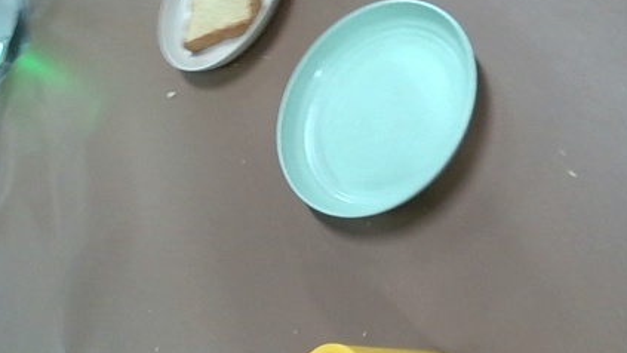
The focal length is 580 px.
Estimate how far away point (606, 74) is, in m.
0.408
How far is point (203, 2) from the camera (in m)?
0.680
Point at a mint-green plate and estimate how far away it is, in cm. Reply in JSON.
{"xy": [377, 104], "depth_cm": 51.5}
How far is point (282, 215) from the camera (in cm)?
55.2
